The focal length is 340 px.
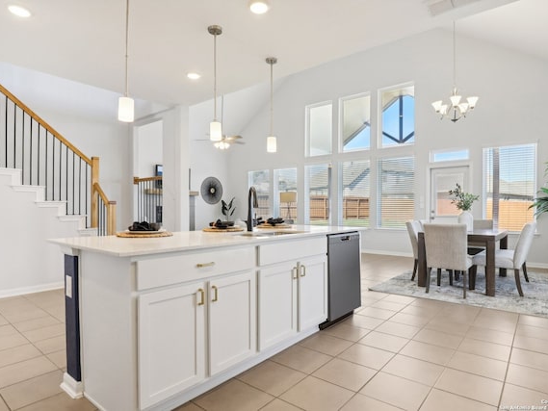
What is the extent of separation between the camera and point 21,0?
2.80 m

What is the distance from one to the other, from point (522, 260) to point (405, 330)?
2.19m

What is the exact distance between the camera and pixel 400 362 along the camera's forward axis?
2443 millimetres

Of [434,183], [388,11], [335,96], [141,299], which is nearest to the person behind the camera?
[141,299]

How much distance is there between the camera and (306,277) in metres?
2.81

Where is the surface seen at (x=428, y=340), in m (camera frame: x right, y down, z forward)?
(1.30, 1.14, 2.86)

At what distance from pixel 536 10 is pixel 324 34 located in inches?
121

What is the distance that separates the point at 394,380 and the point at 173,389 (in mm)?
1372

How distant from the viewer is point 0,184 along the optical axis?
420 cm

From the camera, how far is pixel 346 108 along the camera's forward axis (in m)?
8.59

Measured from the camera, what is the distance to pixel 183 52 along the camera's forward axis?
3776 mm

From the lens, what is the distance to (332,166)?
866cm

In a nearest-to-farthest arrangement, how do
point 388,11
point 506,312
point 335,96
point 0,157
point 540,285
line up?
point 388,11 < point 506,312 < point 540,285 < point 0,157 < point 335,96

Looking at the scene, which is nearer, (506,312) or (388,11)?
(388,11)

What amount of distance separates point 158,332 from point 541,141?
696cm

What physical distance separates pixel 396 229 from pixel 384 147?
6.22ft

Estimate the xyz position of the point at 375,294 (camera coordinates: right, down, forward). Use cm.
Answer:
(130, 114, 435)

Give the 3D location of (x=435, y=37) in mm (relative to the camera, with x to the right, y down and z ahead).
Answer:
(3335, -3474, 6989)

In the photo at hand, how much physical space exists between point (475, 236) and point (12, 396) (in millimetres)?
4693

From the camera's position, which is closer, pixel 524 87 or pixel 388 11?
pixel 388 11

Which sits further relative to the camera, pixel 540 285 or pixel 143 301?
pixel 540 285

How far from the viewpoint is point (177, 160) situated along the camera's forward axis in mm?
5736

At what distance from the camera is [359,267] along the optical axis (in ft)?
11.7
